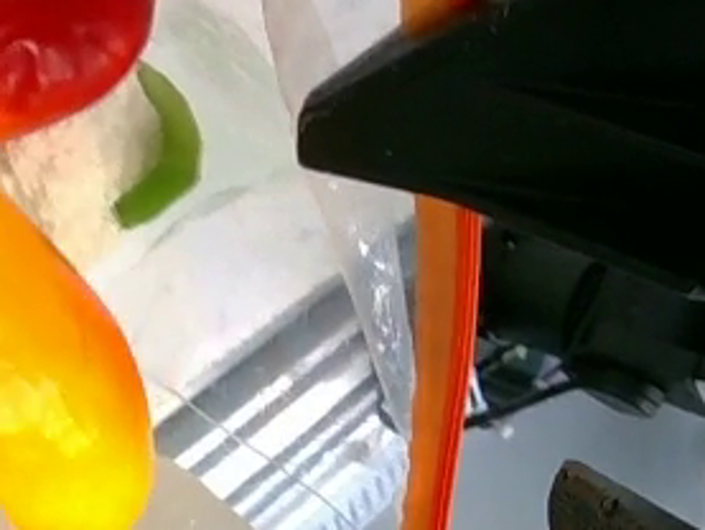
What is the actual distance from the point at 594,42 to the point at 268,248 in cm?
31.4

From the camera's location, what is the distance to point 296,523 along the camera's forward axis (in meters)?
0.519

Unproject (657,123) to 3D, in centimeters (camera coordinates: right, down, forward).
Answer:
(4.6, -2.1, 15.9)

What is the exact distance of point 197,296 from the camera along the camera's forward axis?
0.432 meters

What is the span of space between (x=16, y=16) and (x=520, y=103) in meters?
0.107

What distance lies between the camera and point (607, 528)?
12.7cm

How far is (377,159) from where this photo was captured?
7.08 inches

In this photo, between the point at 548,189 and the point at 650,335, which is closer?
the point at 548,189

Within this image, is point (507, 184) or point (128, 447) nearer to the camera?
point (507, 184)

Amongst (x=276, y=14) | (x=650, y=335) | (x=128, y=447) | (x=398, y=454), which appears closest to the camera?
(x=128, y=447)

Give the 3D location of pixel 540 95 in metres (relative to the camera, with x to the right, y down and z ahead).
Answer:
(0.029, -0.026, 0.162)

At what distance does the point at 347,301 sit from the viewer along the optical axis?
509 mm

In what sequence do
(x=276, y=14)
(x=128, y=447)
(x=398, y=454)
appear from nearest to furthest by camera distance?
(x=128, y=447)
(x=276, y=14)
(x=398, y=454)

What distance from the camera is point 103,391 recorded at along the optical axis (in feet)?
0.649

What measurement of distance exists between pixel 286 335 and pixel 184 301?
69 mm

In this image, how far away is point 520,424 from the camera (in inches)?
26.02

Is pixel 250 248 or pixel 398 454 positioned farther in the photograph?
pixel 398 454

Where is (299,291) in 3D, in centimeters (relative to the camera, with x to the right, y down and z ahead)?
(-2.7, 1.2, 48.0)

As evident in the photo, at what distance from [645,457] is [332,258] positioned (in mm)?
437

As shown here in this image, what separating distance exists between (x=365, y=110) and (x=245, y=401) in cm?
31.4

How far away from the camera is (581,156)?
0.547ft

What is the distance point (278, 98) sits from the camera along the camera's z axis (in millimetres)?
439

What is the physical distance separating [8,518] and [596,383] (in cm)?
38.5
